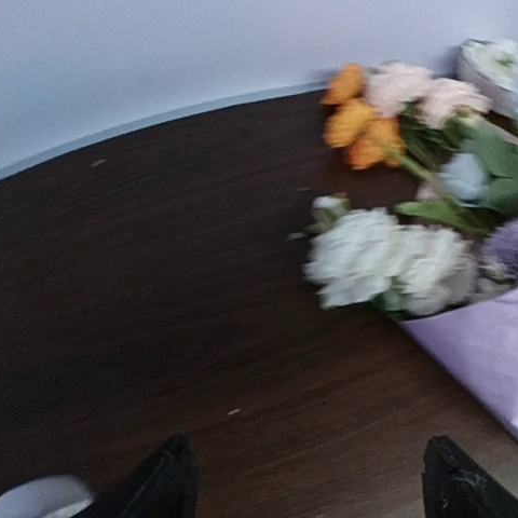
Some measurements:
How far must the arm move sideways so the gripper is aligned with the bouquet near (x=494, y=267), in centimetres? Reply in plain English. To line the gripper up with the bouquet near (x=494, y=267), it needs to move 11.9 cm right.
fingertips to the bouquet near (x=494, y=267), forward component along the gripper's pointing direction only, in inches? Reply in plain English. Depth-wise, along the approach, the bouquet near (x=494, y=267) lies in front of the fingers by 5.2 in.
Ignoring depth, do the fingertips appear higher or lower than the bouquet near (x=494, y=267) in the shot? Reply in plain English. In the shot, the fingertips appear lower than the bouquet near (x=494, y=267).
